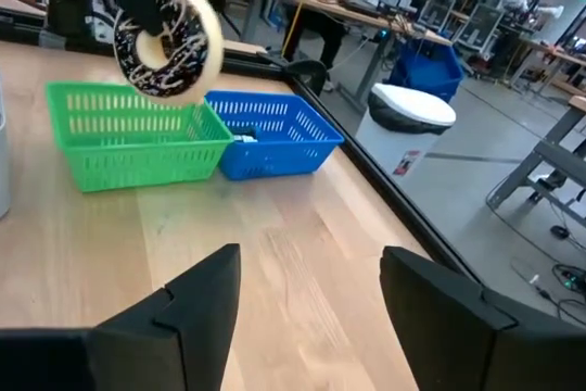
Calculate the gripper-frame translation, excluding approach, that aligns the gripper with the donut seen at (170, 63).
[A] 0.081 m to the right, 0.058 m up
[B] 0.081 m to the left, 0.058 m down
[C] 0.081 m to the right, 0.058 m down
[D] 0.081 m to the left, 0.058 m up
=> [D] 0.081 m to the left, 0.058 m up
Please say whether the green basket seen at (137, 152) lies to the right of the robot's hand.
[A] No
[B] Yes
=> [A] No
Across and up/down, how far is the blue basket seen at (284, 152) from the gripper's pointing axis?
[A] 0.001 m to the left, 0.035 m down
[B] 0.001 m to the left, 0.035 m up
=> [A] 0.001 m to the left, 0.035 m down
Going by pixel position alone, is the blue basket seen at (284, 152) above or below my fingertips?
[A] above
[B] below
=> [A] above
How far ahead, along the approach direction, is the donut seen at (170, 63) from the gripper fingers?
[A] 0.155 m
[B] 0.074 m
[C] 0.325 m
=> [A] 0.155 m
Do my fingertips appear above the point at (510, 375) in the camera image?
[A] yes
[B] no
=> [A] yes
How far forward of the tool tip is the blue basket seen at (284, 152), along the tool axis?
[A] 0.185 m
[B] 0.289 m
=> [B] 0.289 m
